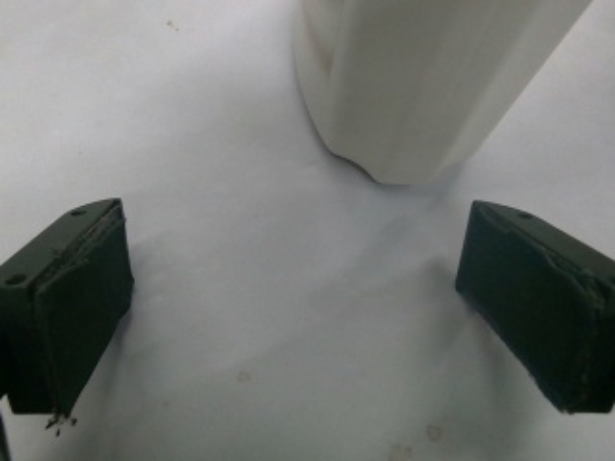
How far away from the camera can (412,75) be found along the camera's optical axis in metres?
0.084

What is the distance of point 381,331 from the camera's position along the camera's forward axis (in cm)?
10.2

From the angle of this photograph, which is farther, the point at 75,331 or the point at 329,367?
the point at 329,367

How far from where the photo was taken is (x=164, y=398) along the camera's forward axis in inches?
3.55

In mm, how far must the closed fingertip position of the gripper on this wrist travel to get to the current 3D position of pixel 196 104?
53

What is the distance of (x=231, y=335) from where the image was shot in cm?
9.7

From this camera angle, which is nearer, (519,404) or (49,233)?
(49,233)

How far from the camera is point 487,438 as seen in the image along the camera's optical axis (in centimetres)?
9.5

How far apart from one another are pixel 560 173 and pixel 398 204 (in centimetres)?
4.9

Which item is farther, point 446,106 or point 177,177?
point 177,177

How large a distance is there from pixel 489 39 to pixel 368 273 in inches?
2.24

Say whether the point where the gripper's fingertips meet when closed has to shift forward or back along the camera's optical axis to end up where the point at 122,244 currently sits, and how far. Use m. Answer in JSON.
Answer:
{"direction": "back", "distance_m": 0.028}

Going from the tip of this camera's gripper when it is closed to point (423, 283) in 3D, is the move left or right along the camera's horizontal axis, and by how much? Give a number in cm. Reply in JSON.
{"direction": "right", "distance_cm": 2.9}

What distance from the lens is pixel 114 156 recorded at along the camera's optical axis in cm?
11.3

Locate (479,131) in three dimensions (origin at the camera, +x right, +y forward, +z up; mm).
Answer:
(42, 106, 24)

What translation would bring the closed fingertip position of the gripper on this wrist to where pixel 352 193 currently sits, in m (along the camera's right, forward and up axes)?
(0.013, 0.004, 0.012)

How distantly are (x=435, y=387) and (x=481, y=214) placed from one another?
4.1 centimetres

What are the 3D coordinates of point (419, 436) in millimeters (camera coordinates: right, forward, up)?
(24, 93, -45)

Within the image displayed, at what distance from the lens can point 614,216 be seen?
0.121m

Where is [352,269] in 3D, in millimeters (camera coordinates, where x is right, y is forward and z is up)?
(11, 107, -10)

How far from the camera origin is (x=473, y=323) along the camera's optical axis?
10.5cm

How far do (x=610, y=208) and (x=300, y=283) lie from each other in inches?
3.49

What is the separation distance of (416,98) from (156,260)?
2.80 inches

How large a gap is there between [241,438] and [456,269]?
0.217 feet

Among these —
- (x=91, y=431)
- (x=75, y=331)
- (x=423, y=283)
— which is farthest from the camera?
(x=423, y=283)

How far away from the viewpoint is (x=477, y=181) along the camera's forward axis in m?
0.121

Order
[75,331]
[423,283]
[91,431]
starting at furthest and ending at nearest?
1. [423,283]
2. [91,431]
3. [75,331]
